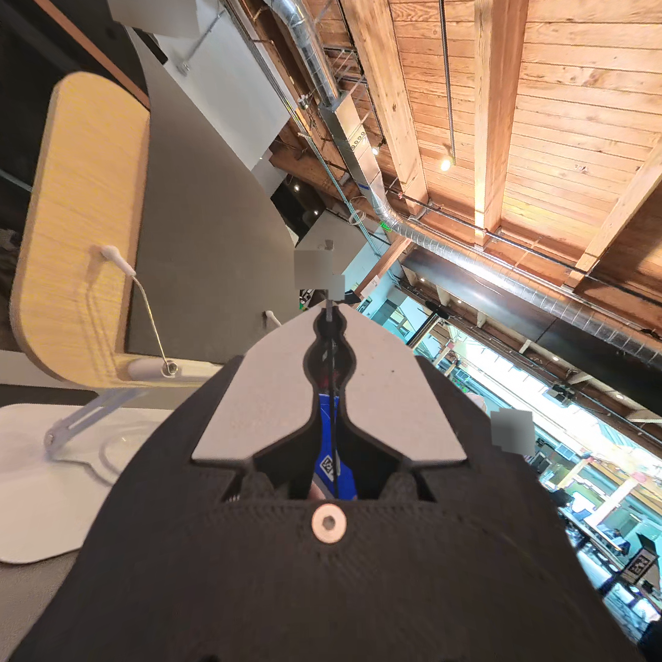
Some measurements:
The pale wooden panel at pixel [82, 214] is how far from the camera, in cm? Approximately 18.1 centimetres
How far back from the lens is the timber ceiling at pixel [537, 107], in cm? Approximately 242.3 centimetres
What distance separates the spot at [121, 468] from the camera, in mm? Approximately 298 millimetres
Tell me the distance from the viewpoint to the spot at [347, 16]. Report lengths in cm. Approximately 246.0 centimetres
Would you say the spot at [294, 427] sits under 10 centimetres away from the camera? Yes
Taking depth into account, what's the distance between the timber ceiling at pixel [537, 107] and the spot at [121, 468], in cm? Approximately 360.6 centimetres
